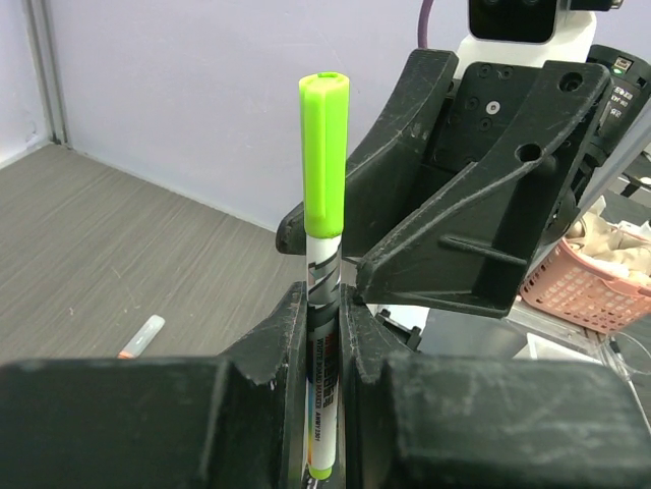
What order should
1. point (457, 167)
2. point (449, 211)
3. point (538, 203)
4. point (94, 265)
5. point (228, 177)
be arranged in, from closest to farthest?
point (449, 211) < point (538, 203) < point (457, 167) < point (94, 265) < point (228, 177)

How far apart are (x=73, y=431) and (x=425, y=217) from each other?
0.116 meters

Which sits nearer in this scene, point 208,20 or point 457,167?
point 457,167

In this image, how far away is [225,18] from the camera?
0.652m

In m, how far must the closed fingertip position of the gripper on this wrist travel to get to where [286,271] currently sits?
0.617

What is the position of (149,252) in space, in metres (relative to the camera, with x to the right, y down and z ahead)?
(-0.311, 0.010, 0.700)

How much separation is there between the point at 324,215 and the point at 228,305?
0.595 m

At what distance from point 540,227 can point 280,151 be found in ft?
2.198

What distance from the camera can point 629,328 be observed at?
93.3 centimetres

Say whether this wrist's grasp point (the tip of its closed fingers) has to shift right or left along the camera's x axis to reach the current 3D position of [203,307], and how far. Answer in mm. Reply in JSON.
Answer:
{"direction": "left", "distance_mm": 197}

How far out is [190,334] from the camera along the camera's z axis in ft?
2.000

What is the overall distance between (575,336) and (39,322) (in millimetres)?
1003

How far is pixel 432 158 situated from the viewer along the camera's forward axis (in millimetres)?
193

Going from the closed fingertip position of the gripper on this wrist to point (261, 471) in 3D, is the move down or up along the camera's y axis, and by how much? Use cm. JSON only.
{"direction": "down", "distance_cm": 1.8}

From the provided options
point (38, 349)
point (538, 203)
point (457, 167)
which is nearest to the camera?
point (538, 203)

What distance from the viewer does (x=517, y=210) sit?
159 mm

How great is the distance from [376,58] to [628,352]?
2.676 feet

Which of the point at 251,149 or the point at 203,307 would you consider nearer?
the point at 203,307

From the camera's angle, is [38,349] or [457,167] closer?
[457,167]

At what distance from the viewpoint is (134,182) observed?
82.0 cm

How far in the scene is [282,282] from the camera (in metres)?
0.740

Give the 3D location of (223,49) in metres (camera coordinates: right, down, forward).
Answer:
(-0.177, -0.339, 0.684)

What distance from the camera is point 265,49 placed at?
66.8cm

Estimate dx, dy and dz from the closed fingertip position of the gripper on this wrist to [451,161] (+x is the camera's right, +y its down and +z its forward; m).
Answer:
(0.061, -0.057, 0.038)

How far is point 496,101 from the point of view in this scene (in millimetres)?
177

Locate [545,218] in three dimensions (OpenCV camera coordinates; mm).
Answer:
(85, -11, 154)

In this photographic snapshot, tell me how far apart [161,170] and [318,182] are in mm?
860
